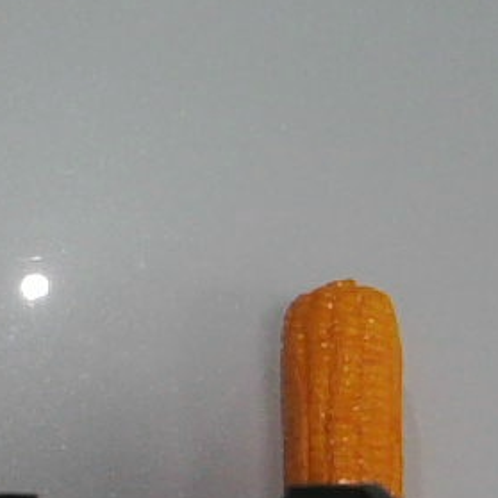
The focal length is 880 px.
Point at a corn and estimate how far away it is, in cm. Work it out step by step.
Location: (341, 359)
Edge pixels: (282, 390), (400, 390)
Span in pixels = 400 - 282 = 118 px
Actual span ≈ 4.1 cm
Depth = focal length × actual span / span in pixels = 880 × 4.1 / 118 = 30.6 cm
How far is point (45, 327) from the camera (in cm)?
36.8
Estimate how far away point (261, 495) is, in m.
0.330
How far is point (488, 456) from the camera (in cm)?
33.3
